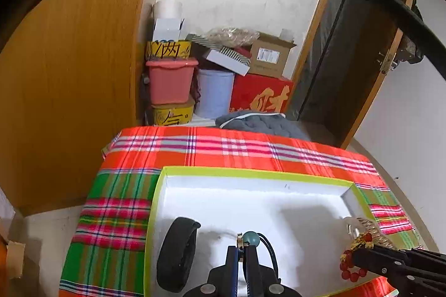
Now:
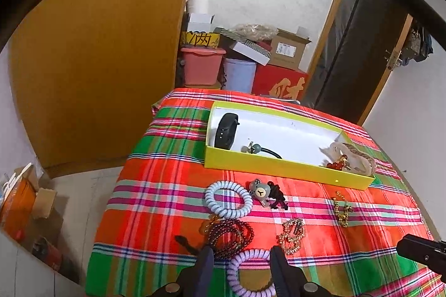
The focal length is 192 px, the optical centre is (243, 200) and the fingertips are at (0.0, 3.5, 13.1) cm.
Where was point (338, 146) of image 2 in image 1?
[352, 224]
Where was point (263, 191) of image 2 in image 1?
out of view
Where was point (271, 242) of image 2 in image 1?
out of view
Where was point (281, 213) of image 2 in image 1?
out of view
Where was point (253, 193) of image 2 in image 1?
out of view
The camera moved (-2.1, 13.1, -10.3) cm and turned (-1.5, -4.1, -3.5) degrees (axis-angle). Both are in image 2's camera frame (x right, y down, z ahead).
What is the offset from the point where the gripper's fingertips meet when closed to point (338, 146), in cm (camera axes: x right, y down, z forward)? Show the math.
Match in image 1: (352, 224)
Lens distortion: too large to triangulate
Depth by eye: about 29.7 cm
Right of the camera: about 16.8 cm
Down from the camera: about -9.5 cm
Offset = (right, down, depth) - fingertips = (16.8, -9.5, 29.7) - (0.0, 3.5, 13.1) = (16.8, -13.0, 16.6) cm
If I closed now, would that point be between the fingertips? no
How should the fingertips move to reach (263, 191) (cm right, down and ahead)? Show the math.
Match in image 1: out of view, so can't triangulate
Depth by eye: about 21.3 cm
Right of the camera = (x - centre x) * depth / focal length = (263 - 243) * 21.3 / 192 = 2.2 cm
Down from the camera = (y - centre y) * depth / focal length = (191 - 200) * 21.3 / 192 = -1.0 cm
Offset = (right, down, depth) - fingertips = (2.2, -1.0, 21.3) - (0.0, 3.5, 13.1) = (2.2, -4.5, 8.2) cm
If I closed now, would that point be between the fingertips? no
